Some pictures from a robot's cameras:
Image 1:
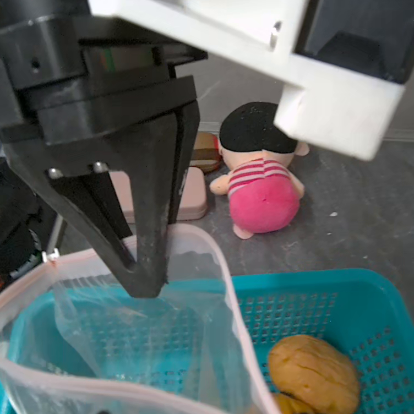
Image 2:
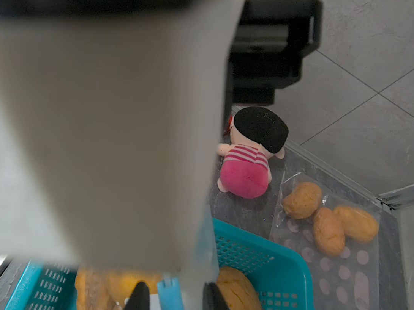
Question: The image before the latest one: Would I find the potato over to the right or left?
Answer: Right

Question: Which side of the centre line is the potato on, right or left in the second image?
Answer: Right

